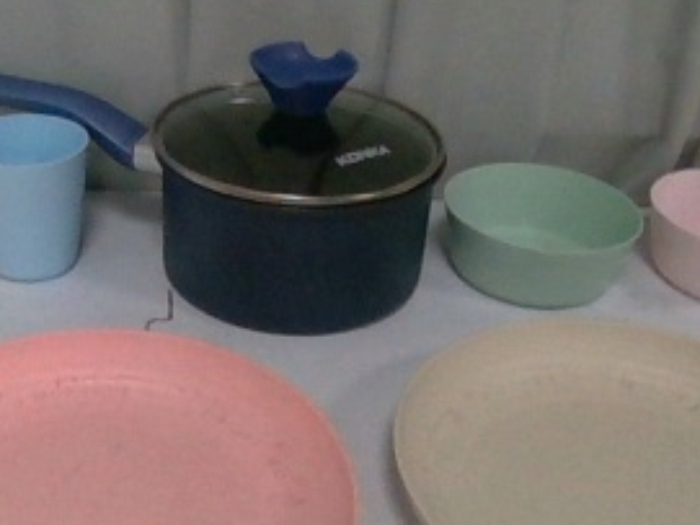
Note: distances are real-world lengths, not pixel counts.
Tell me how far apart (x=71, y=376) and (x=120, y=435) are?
4.5 cm

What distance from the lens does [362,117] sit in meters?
0.613

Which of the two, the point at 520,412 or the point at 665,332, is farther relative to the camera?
the point at 665,332

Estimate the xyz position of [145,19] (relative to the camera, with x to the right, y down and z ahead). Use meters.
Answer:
(-0.126, -0.150, 0.628)

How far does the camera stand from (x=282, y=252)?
0.553m

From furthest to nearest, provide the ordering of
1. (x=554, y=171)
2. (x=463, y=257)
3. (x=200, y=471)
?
(x=554, y=171) → (x=463, y=257) → (x=200, y=471)

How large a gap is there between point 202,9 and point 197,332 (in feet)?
0.658

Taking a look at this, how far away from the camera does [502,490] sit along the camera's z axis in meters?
0.486

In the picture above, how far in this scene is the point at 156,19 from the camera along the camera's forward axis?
62.9cm

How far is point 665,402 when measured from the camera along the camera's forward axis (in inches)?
21.91

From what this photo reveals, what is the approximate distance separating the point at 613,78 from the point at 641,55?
2.2 cm

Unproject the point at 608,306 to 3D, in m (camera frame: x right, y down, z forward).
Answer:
(0.151, 0.026, 0.647)

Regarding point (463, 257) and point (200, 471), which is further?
point (463, 257)

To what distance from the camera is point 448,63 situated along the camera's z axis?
675mm

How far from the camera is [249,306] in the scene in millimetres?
578

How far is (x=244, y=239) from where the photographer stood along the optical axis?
55.3 cm

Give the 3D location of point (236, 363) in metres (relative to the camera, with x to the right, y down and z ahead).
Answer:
(-0.057, 0.050, 0.509)

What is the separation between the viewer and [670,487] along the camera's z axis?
50.0 cm

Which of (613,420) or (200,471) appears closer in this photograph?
(200,471)

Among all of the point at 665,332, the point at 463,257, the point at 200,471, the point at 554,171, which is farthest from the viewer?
the point at 554,171

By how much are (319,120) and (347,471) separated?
0.231 m

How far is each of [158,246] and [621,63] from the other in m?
0.322

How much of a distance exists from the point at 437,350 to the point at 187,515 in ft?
0.640
